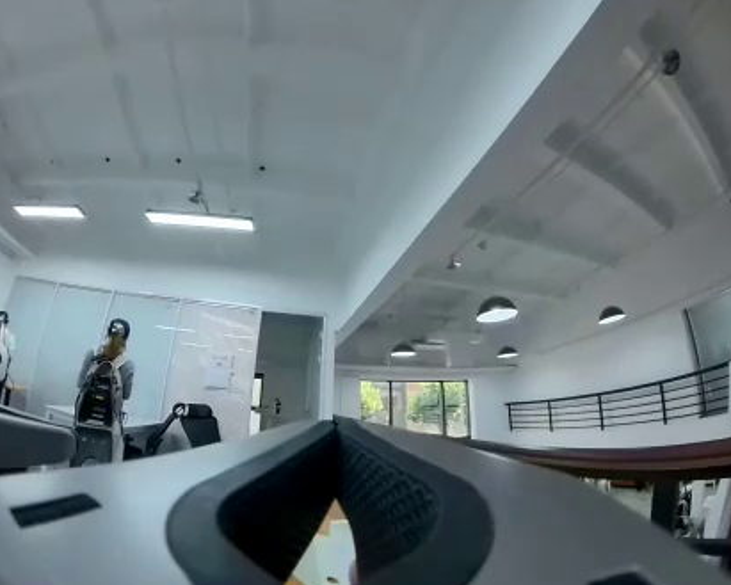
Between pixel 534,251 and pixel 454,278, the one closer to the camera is pixel 534,251.
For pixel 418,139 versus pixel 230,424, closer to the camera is pixel 418,139.
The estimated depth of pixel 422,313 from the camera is 21.9 feet.
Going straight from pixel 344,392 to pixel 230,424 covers 12.1 feet.
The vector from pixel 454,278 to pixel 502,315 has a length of 6.6 feet.
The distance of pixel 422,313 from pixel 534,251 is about 10.1 feet.
